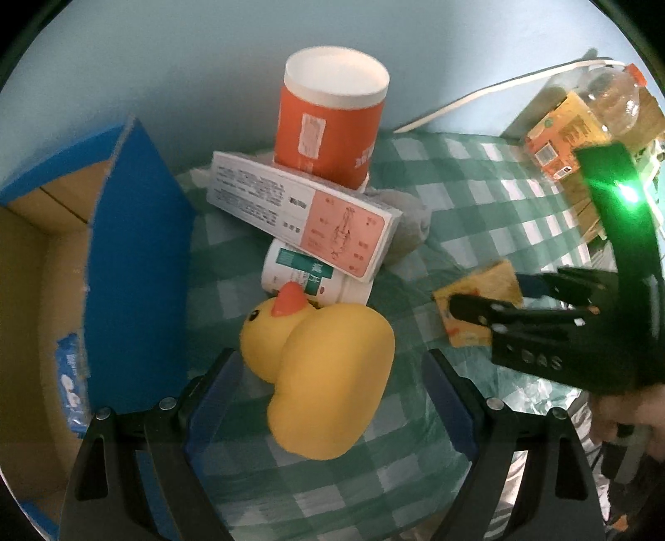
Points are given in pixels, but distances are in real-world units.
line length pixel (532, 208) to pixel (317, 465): 330 millimeters.
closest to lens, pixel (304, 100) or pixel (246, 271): Pixel (304, 100).
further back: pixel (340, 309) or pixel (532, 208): Pixel (532, 208).
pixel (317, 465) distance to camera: 150 millimeters.
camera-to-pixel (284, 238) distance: 147 millimeters.
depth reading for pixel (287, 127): 124 millimeters.
